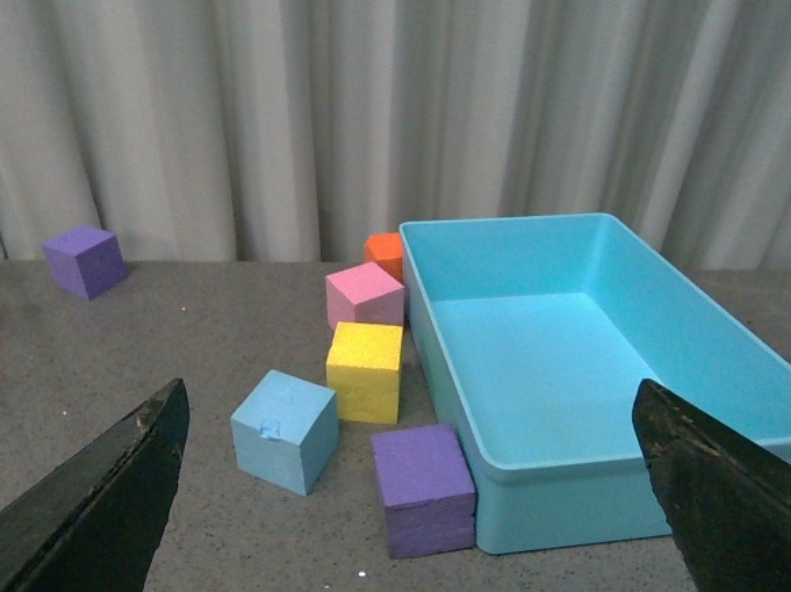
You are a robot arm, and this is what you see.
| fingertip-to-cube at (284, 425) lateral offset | Left by 6.1 cm. |
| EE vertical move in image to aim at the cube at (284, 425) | Down. |
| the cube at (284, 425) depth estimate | 39.4 cm. |
